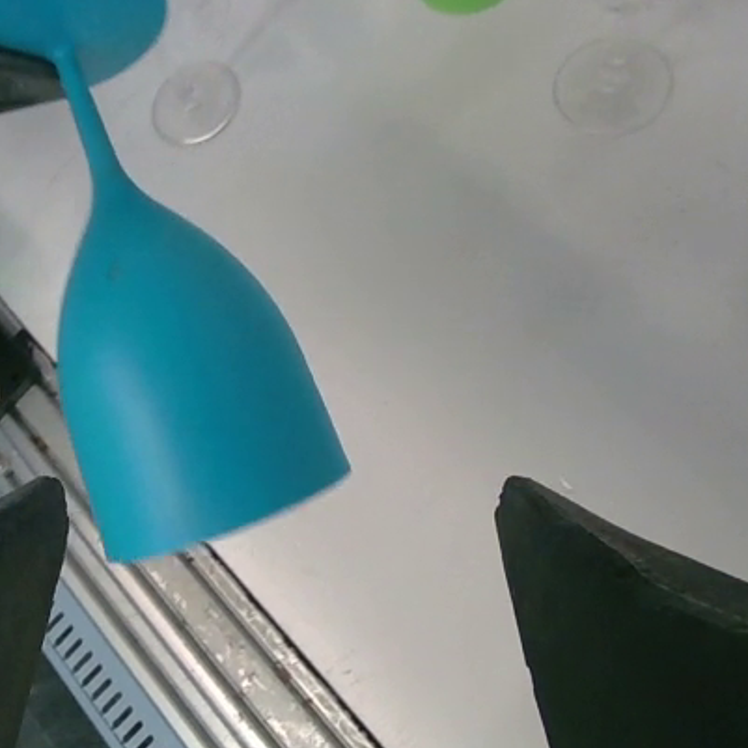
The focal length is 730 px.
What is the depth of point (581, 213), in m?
0.444
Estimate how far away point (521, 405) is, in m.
0.429
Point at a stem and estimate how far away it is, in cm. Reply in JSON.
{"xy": [107, 168], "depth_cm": 22.8}
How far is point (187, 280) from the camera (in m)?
0.210
